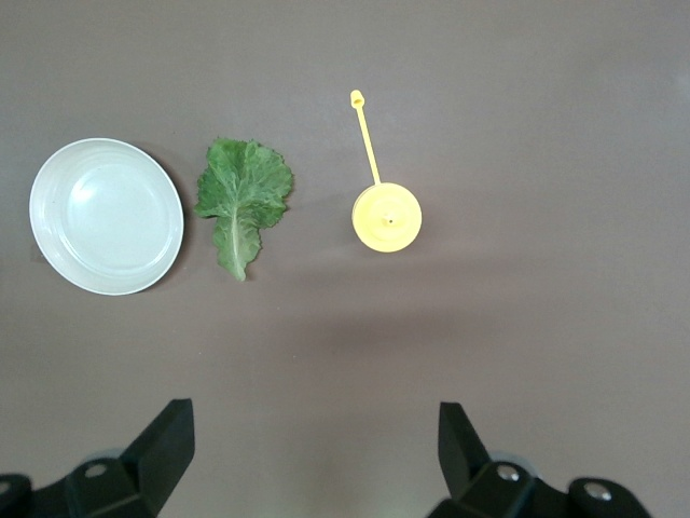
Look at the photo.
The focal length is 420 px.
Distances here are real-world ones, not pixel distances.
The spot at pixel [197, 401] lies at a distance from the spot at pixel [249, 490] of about 0.155 m.
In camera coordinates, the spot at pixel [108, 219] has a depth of 0.545 m.
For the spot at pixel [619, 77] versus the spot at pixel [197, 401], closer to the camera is the spot at pixel [619, 77].
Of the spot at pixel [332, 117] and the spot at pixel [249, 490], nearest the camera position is the spot at pixel [332, 117].
